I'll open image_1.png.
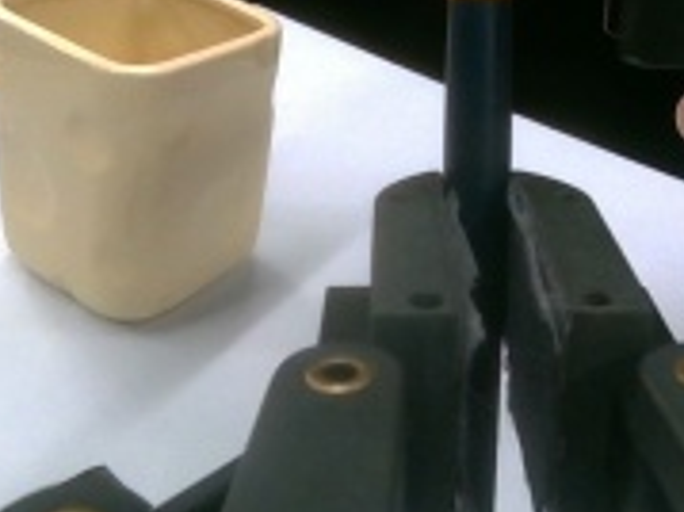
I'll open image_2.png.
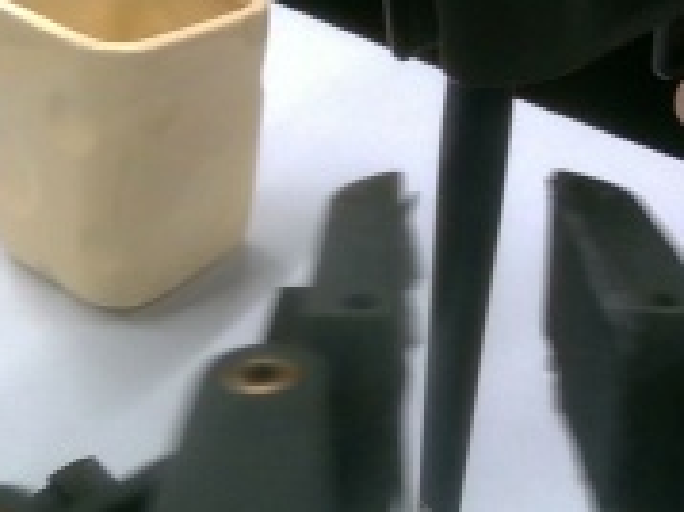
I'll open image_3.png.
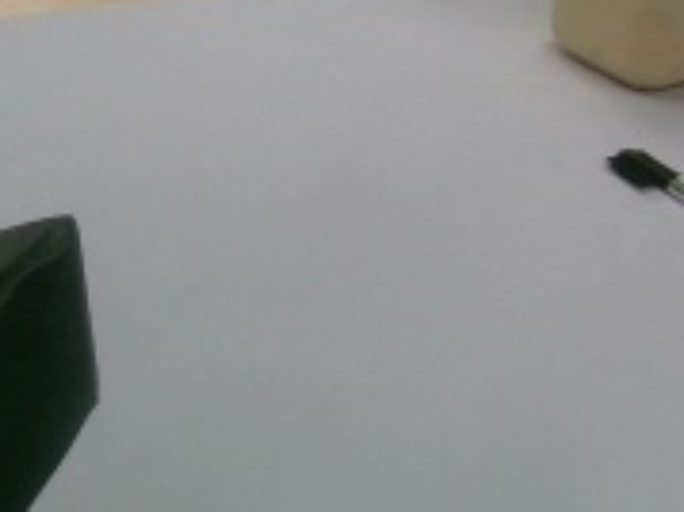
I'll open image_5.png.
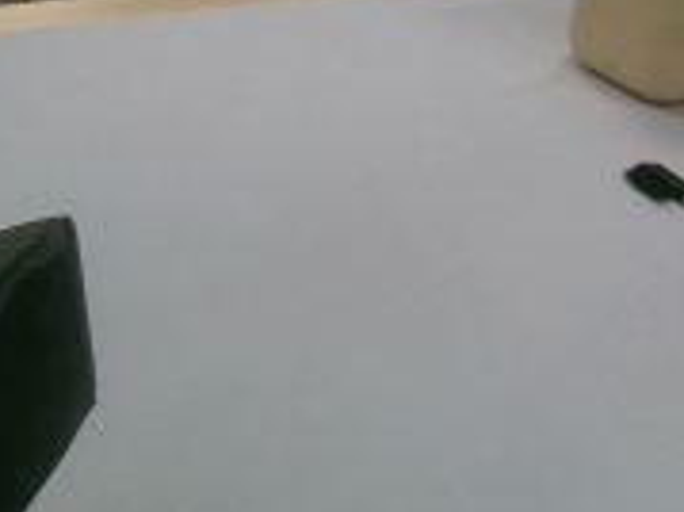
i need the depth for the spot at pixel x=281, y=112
About 15.0 inches

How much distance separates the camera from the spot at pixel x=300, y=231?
About 12.0 inches

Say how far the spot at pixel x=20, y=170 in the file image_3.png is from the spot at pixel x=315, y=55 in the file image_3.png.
About 6.4 inches

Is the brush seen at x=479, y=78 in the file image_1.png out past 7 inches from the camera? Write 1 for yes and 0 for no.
0

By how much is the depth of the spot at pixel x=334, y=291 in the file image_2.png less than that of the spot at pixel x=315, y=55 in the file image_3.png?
13.1 inches

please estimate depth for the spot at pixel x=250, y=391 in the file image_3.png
About 9.2 inches

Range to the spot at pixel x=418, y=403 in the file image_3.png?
About 9.2 inches

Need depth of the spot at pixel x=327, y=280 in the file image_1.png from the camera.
About 14.5 inches

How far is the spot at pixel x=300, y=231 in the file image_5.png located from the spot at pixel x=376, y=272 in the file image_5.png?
About 1.4 inches

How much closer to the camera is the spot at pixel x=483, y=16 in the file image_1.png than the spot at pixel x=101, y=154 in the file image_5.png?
10.0 inches

